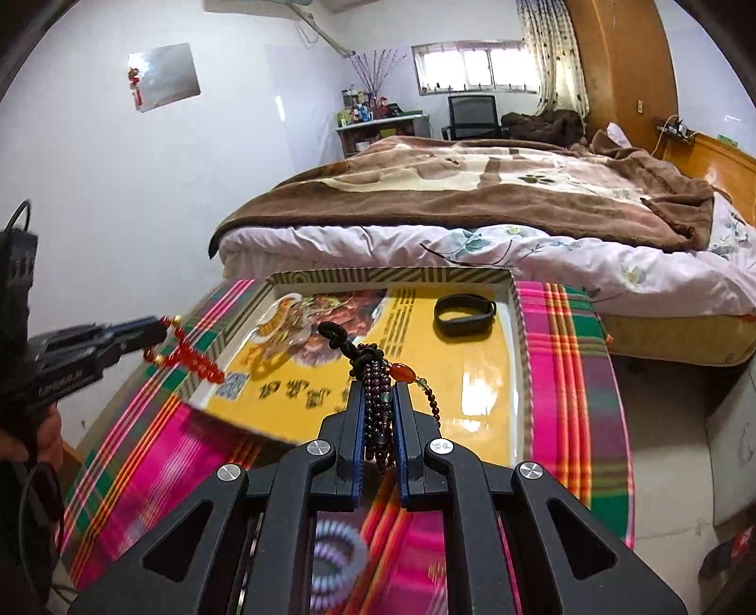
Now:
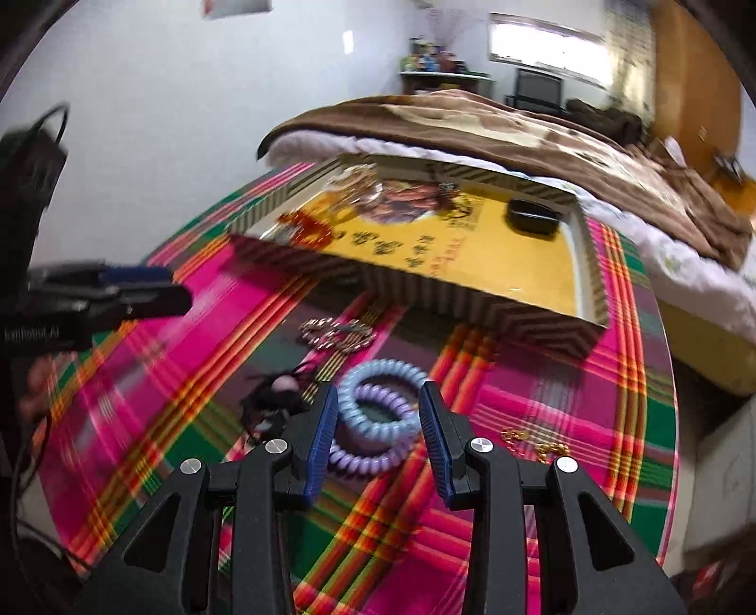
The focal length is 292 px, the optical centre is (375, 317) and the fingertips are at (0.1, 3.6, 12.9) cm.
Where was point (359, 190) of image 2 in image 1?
[287, 327]
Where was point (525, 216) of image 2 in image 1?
[453, 323]
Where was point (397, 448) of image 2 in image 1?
[342, 590]
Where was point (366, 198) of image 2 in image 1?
[295, 336]
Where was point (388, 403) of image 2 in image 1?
[328, 558]
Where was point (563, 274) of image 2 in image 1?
[498, 380]
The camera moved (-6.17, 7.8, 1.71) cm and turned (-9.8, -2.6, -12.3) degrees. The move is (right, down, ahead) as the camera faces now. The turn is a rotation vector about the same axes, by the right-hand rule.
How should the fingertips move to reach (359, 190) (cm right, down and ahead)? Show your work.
In image 1: (287, 327)
Lens distortion: too large to triangulate
Depth by eye ≈ 28.3 cm
Right of the camera ≈ -1.7 cm
Down from the camera ≈ -13.2 cm
Offset = (right, down, depth) − fingertips = (-1.7, -13.2, 28.3) − (0.1, 3.6, 12.9) = (-1.8, -16.8, 15.4) cm
Is that point where the fingertips would close? no
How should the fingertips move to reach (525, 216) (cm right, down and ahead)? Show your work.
In image 1: (453, 323)
Lens distortion: too large to triangulate
Depth by eye ≈ 25.4 cm
Right of the camera ≈ 15.1 cm
Down from the camera ≈ -10.2 cm
Offset = (right, down, depth) − fingertips = (15.1, -10.2, 25.4) − (0.1, 3.6, 12.9) = (15.0, -13.8, 12.5) cm
Is that point where the fingertips would close? no
